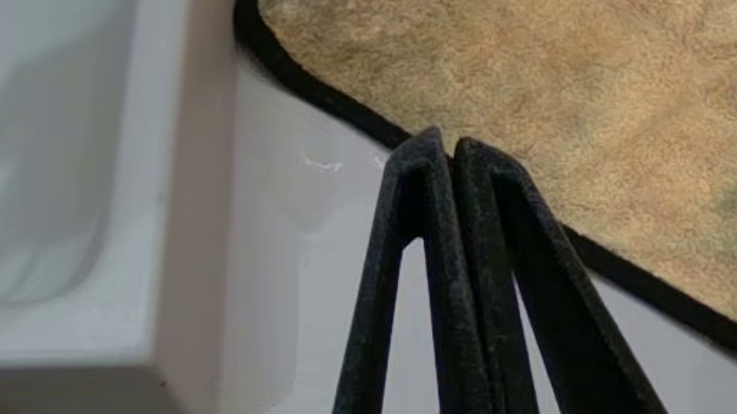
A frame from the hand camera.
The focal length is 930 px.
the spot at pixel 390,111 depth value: 30.7 cm
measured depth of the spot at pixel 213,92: 29.4 cm
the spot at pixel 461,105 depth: 30.7 cm
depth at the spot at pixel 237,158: 30.6 cm
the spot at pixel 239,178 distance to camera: 30.3 cm
